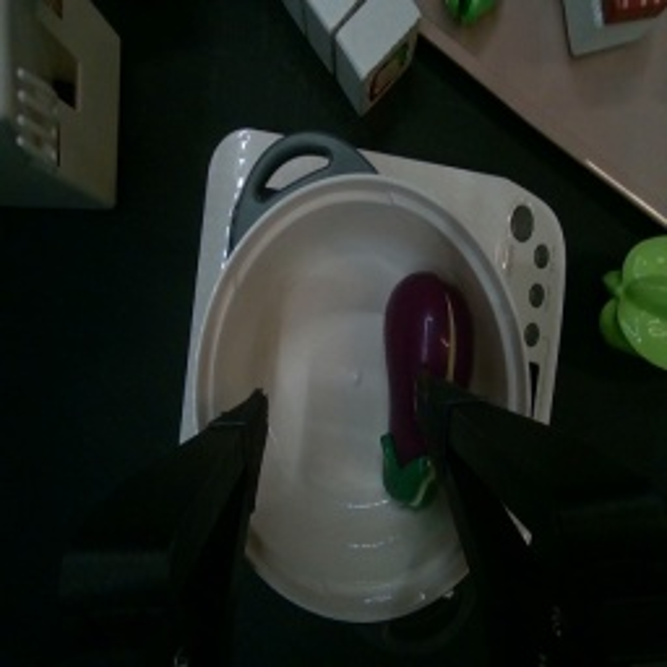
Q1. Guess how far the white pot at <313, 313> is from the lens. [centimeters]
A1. About 18.9 cm.

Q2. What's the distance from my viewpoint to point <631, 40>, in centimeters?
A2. About 20.3 cm from the camera.

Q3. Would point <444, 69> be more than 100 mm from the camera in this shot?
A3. Yes

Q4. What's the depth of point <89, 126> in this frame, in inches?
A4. 7.7 in.

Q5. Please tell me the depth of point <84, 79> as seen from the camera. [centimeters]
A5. It's about 18.8 cm away.

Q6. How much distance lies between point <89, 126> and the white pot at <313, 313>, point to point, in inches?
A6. Somewhere around 5.0 in.

